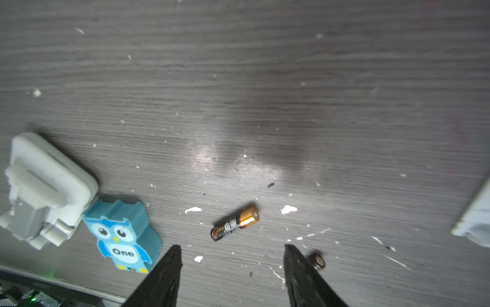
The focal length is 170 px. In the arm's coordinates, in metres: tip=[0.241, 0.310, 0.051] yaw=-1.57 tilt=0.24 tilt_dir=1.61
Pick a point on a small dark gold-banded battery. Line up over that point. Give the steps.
Small dark gold-banded battery: pixel (247, 218)
Spot straight below the gripper: (244, 202)
Gap right in the picture ~ 0.004 m
Gap up in the picture ~ -0.007 m
Picture right, in the arm's axes = (cos(yaw), sin(yaw)) = (cos(-1.57), sin(-1.57)) = (0.001, -1.000)
Picture up, in the arm's axes = (-sin(yaw), cos(yaw)) = (1.000, 0.001)
Move = gap right * picture right + gap up * picture up = 0.004 * (0.001, -1.000) + (-0.007) * (1.000, 0.001) = (-0.007, -0.004) m
Goal = tip + move = (0.241, 0.310) + (-0.007, -0.004) = (0.234, 0.306) m
Length of the move = sqrt((-0.007)**2 + (-0.004)**2) = 0.008 m
Lined up to begin with (within 0.02 m)? 0.008 < 0.02, so yes
